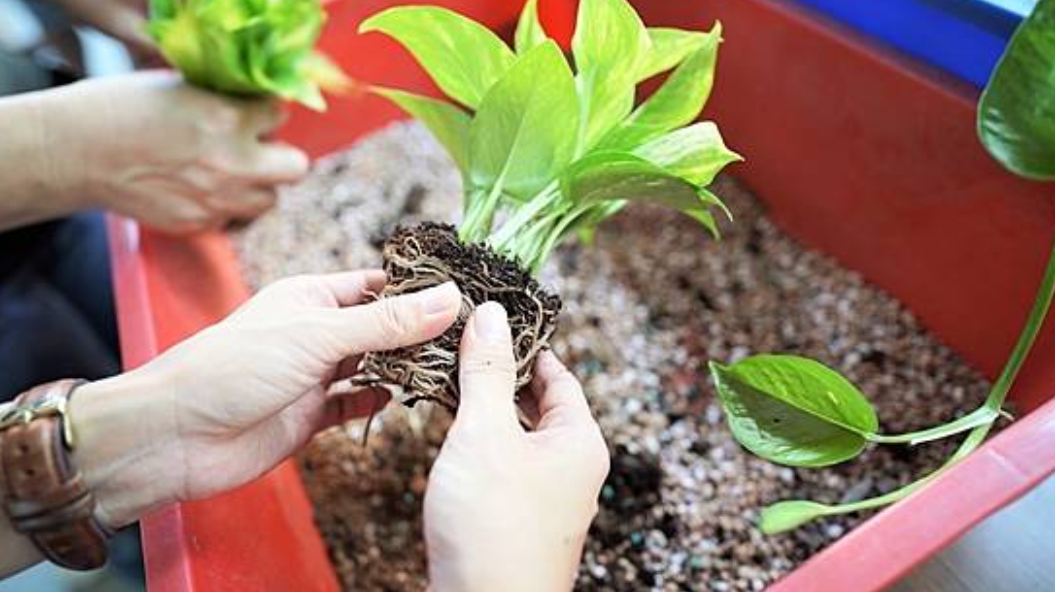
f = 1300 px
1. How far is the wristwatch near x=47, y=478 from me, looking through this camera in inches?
Approximately 19.5 inches
